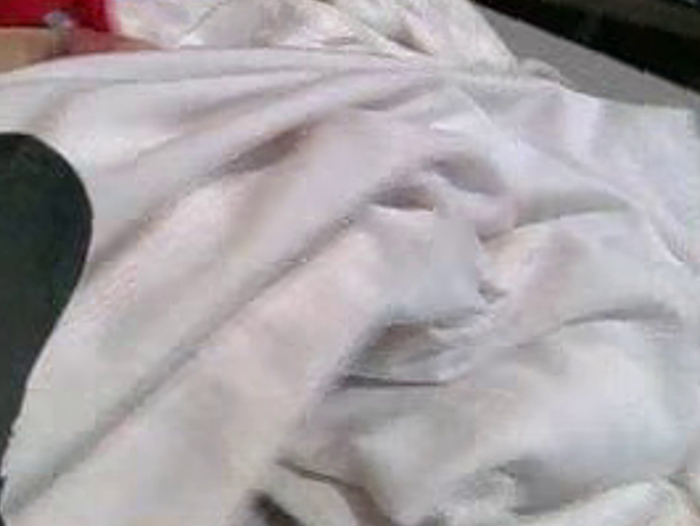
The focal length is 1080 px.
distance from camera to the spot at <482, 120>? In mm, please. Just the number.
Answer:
276
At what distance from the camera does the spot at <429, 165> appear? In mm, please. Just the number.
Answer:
230
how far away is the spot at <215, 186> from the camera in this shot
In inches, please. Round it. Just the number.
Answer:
8
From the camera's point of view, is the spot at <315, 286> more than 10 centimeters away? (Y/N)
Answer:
Y
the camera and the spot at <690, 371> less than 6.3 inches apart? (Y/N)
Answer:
N
